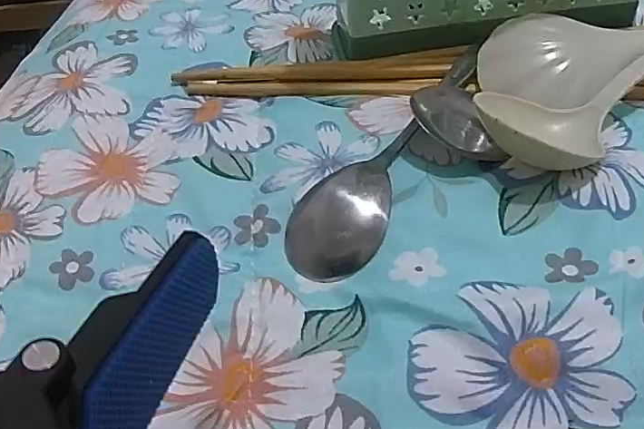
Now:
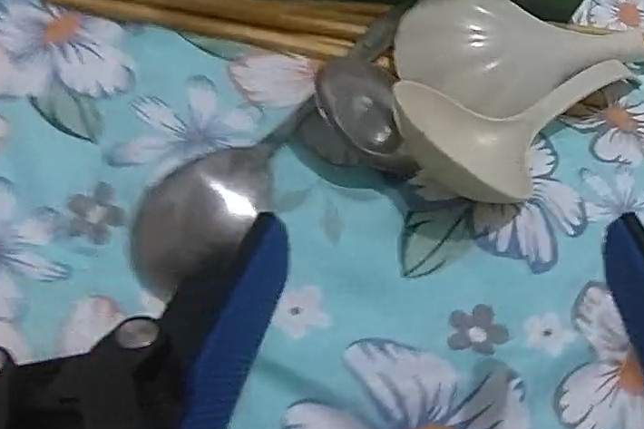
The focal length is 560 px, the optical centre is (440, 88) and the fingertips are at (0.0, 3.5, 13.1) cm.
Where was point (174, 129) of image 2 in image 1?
[310, 160]
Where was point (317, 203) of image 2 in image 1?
[426, 192]
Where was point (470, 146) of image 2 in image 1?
[546, 132]
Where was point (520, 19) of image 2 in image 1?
[580, 30]
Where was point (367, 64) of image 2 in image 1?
[456, 90]
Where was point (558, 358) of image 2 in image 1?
[642, 280]
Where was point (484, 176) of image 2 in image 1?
[560, 146]
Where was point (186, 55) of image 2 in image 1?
[312, 111]
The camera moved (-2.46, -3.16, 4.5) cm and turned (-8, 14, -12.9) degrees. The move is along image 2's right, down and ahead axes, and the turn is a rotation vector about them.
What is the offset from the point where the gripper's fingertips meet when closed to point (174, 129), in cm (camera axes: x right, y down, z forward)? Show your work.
In image 1: (310, 160)
Lens distortion: large, but it mostly cancels out here
Corrected for the turn = (310, 160) rotated by (8, -14, 12.9) degrees = (150, 35)
Parallax in y = 35 - 129 = -94 px
Pixels from centre = 35 - 88 = -53 px
Depth = (focal length * move down - pixels from centre * move ahead) / parallax = (560 * (-3.16) - (-53) * 4.5) / (-94) = (-1769.6 - (-238.5)) / (-94) = -1531.1 / (-94) = 16.3 cm
Right of the camera: about -8.4 cm
Down from the camera: about 1.3 cm
From the fingertips = (right, down, depth) - fingertips = (-8.4, 1.3, 16.3) - (0.0, 3.5, 13.1) = (-8.4, -2.2, 3.2) cm
Between the fingers? no
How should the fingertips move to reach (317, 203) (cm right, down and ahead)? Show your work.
In image 1: (426, 192)
Lens distortion: small
Corrected for the turn = (426, 192) rotated by (8, -14, 12.9) degrees = (273, 94)
Parallax in y = 94 - 203 = -109 px
Pixels from centre = 94 - 88 = 6 px
Depth = (focal length * move down - pixels from centre * move ahead) / parallax = (560 * (-3.16) - 6 * 4.5) / (-109) = (-1769.6 - 27) / (-109) = -1796.6 / (-109) = 16.5 cm
Right of the camera: about -3.8 cm
Down from the camera: about 3.5 cm
From the fingertips = (right, down, depth) - fingertips = (-3.8, 3.5, 16.5) - (0.0, 3.5, 13.1) = (-3.8, 0.0, 3.4) cm
Between the fingers? no
